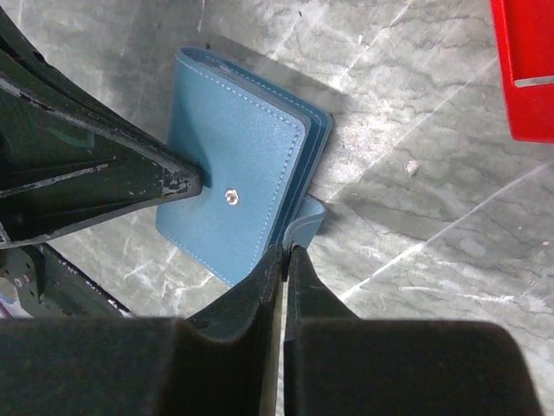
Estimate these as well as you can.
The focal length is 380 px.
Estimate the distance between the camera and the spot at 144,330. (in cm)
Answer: 3.3 cm.
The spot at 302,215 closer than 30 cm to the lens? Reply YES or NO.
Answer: YES.
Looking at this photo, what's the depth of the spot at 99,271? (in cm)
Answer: 32.1 cm.
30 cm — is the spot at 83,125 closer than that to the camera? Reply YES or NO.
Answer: YES.
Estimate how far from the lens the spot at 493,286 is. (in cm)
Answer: 14.9 cm.
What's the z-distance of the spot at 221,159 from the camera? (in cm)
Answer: 17.3 cm.
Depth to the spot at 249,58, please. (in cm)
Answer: 16.9 cm.
